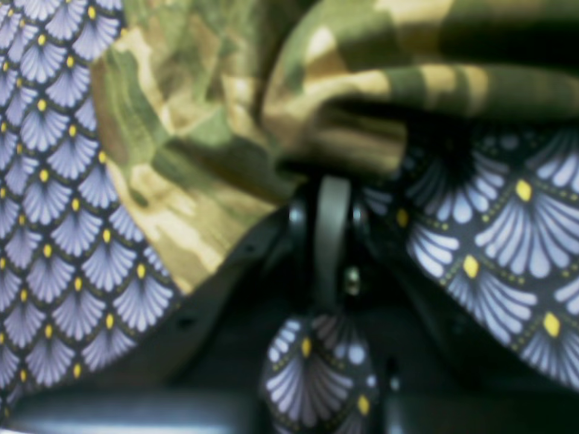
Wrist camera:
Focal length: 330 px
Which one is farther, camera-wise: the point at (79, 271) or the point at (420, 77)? The point at (79, 271)
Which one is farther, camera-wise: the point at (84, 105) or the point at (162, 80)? The point at (84, 105)
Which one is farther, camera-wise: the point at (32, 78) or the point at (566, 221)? The point at (32, 78)
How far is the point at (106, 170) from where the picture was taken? ~19.4 cm
